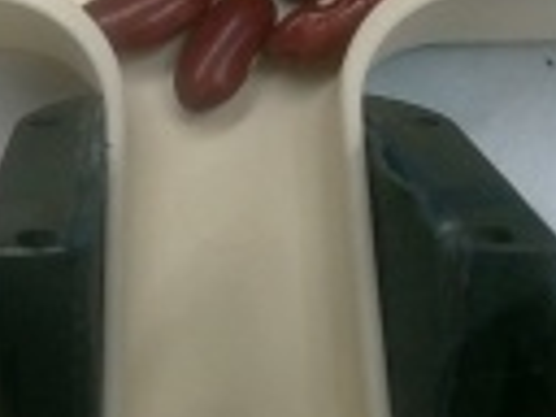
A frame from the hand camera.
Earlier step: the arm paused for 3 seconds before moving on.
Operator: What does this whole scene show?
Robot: A cream-coloured, channel-shaped piece runs up the middle of the view and flares outward near the top, where a few shiny dark-red beans sit. Dark gripper jaws stand on either side of the channel. A pale greyish surface is visible behind them.
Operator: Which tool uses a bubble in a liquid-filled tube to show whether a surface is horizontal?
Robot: A spirit level does this.
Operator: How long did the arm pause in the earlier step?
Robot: 3 seconds
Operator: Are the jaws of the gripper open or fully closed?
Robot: They are open, with a wide gap between them.
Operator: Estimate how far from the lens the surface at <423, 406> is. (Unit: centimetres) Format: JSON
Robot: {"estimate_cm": 7.7}
